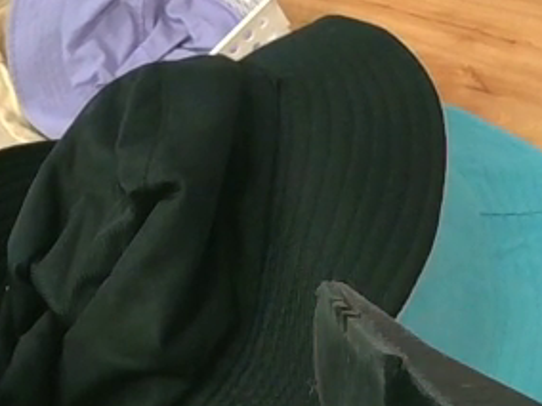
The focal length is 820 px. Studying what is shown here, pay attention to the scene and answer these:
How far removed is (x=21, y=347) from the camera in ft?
0.873

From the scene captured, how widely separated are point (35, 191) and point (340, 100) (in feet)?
0.380

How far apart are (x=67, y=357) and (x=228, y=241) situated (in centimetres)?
6.5

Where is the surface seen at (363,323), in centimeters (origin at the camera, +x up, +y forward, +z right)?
(-1.8, 12.3, 1.3)

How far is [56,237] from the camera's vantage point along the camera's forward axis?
29.0cm

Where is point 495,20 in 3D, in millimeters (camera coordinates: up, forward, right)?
(134, 622, 161)

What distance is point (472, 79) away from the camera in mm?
601

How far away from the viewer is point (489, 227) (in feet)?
1.075

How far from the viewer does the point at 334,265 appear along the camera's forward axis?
0.244 metres

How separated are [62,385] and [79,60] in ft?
1.742

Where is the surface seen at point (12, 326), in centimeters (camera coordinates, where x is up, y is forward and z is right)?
(-4.5, 28.9, -9.4)

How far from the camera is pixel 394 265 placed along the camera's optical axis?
9.36 inches

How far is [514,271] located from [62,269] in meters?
0.168

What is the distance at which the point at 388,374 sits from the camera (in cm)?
10.3

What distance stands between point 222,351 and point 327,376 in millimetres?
131

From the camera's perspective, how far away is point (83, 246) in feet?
0.912

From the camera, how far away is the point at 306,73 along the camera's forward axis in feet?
1.035

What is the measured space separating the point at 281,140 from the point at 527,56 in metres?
0.358
